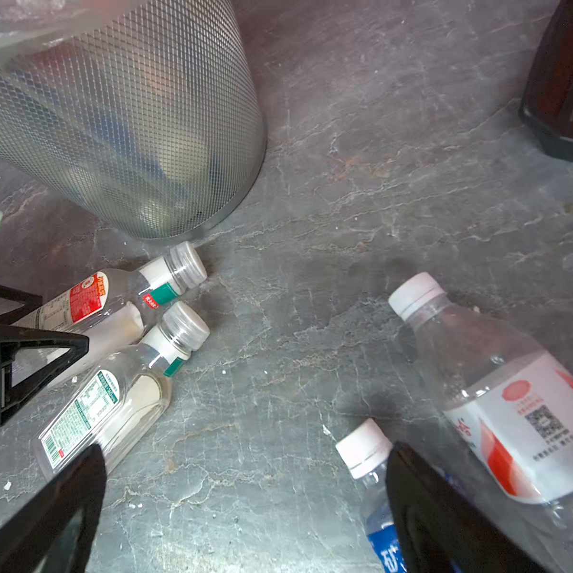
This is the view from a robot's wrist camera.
Input: what's the side-to-side gap from the fingers to the blue-labelled bottle at 378,536
Answer in a sentence.
Output: For the fingers to line up with the blue-labelled bottle at 378,536, the hand should shift 2.9in to the right.
Input: How far ahead of the fingertips, in the direction they point, is the blue-labelled bottle at 378,536? Answer in a sentence.
Output: Along the gripper's pointing direction, the blue-labelled bottle at 378,536 lies ahead of the fingertips by 1.3in.
Input: Estimate the vertical offset, in the tool frame, from the end-effector axis to the blue-labelled bottle at 378,536. Answer in a sentence.
Output: The end-effector-frame vertical offset from the gripper line to the blue-labelled bottle at 378,536 comes out to 4.1in down.
